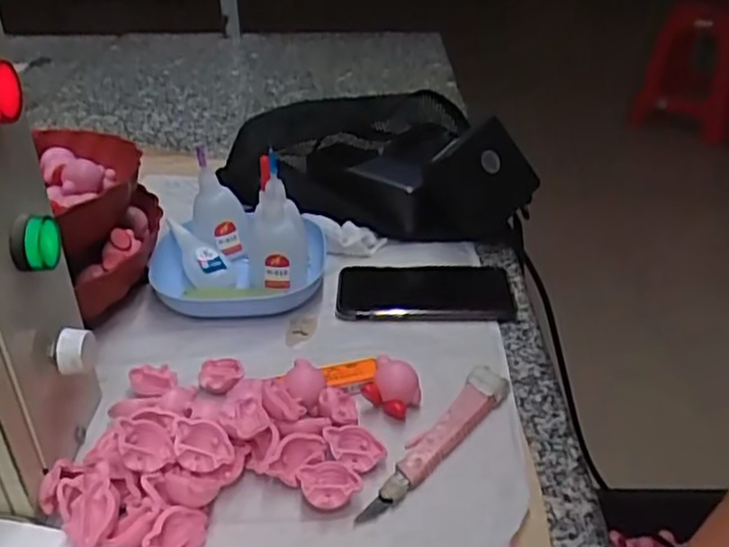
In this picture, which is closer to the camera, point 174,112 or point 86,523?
point 86,523

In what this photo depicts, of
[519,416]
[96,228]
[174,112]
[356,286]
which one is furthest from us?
[174,112]

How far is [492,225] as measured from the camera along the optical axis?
2.094 ft

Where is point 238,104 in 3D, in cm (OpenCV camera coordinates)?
(-18.2, -24.4, 102.5)

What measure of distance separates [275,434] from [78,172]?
28.0 cm

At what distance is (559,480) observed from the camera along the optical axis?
409mm

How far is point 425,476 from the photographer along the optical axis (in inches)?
16.02

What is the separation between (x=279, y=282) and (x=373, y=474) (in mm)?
202

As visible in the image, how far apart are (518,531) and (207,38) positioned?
4.110 feet

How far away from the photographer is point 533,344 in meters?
0.516

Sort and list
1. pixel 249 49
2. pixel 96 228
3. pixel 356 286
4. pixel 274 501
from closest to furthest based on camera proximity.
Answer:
1. pixel 274 501
2. pixel 96 228
3. pixel 356 286
4. pixel 249 49

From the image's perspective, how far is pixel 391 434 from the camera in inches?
17.26

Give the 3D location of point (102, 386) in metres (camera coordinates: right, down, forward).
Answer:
(-0.178, 0.077, 0.481)

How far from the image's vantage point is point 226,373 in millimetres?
470

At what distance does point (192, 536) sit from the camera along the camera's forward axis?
0.368 meters

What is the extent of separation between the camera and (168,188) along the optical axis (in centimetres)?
77.4

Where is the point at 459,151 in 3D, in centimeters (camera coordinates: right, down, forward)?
(8.0, -10.2, 59.3)

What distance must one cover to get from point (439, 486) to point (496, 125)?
0.333 meters

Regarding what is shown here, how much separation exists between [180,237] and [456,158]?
24.6cm

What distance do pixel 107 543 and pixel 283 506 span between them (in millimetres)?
93

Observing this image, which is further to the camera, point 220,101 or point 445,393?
point 220,101

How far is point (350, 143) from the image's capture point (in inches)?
27.94

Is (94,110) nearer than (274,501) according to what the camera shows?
No
